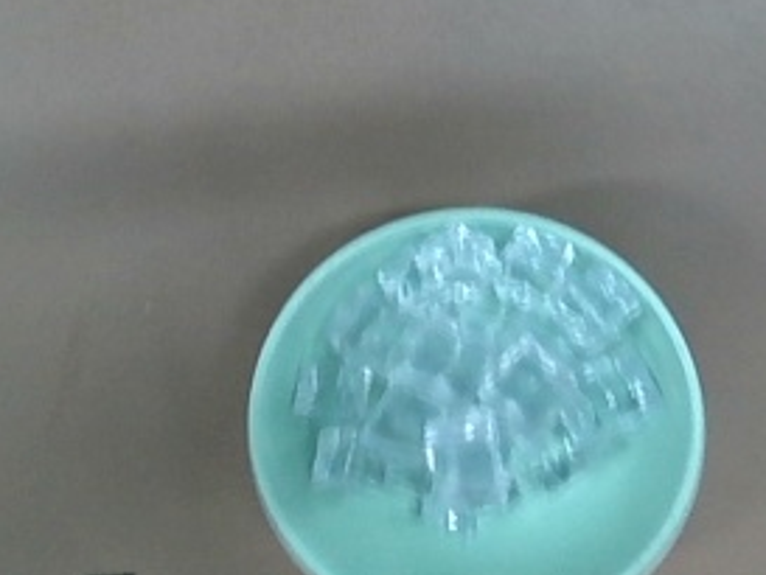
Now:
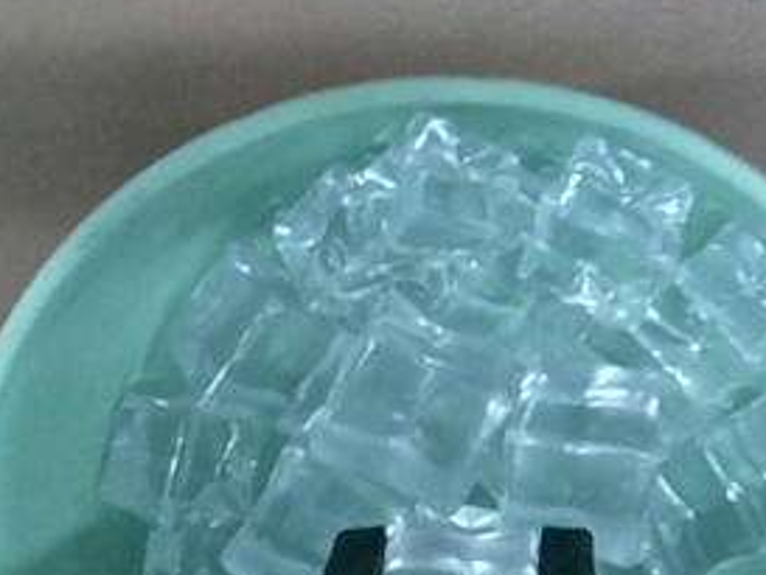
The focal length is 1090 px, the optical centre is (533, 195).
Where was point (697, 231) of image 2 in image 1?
[584, 265]
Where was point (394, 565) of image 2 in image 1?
[452, 431]
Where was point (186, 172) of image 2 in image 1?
[349, 255]
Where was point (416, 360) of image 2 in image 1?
[456, 336]
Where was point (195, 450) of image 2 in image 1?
[340, 390]
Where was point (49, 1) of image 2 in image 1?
[254, 167]
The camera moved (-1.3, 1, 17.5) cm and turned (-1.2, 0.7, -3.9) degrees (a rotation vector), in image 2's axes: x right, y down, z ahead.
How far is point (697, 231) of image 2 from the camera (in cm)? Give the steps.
In image 1: (584, 265)
Lens distortion: small
With the camera's turn undone = (584, 265) rotated by (1.2, -0.7, 3.9) degrees = (567, 245)
Shift in x = 567 - 697 = -130 px
Pixels from centre = 567 - 533 = 34 px
Depth = (focal length * move right - pixels from centre * move ahead) / shift = (1090 * (-1.3) - 34 * 17.5) / (-130) = (-1417 - 595) / (-130) = -2012 / (-130) = 15.5 cm
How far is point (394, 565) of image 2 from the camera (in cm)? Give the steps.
In image 1: (452, 431)
Lens distortion: small
With the camera's turn undone = (452, 431) rotated by (1.2, -0.7, 3.9) degrees = (424, 401)
Shift in y = 401 - 565 = -164 px
Pixels from centre = 401 - 195 = 206 px
Depth = (focal length * move down - pixels from centre * move ahead) / shift = (1090 * 1 - 206 * 17.5) / (-164) = (1090 - 3605) / (-164) = -2515 / (-164) = 15.3 cm
